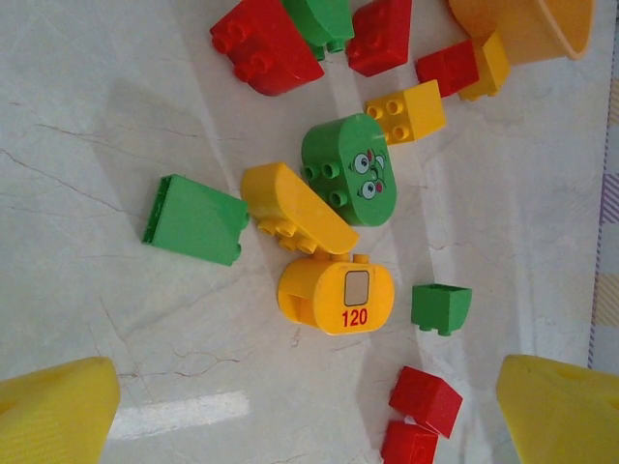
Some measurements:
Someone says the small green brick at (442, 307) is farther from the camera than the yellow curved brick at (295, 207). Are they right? Yes
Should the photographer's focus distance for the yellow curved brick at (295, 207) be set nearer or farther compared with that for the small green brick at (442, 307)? Nearer
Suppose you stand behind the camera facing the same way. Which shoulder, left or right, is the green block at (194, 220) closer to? Left
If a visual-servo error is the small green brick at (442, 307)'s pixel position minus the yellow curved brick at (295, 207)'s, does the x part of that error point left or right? Right
